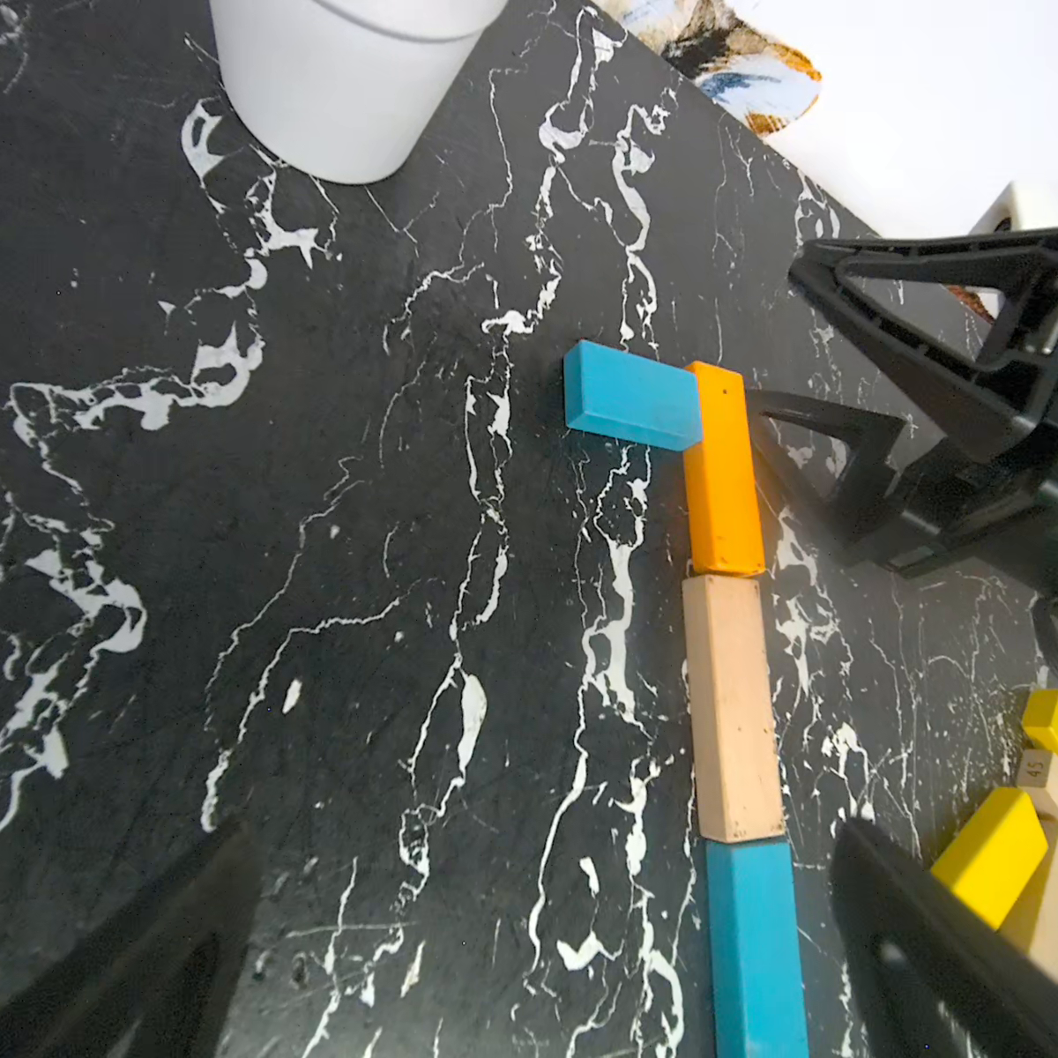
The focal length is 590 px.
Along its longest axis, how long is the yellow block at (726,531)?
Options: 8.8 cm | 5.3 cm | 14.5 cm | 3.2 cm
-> 8.8 cm
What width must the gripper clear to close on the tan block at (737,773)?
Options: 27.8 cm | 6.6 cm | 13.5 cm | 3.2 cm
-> 3.2 cm
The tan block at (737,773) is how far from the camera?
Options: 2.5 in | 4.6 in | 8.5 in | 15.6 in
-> 8.5 in
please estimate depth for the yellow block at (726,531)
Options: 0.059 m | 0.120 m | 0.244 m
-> 0.244 m
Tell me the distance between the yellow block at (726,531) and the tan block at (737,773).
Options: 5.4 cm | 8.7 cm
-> 8.7 cm
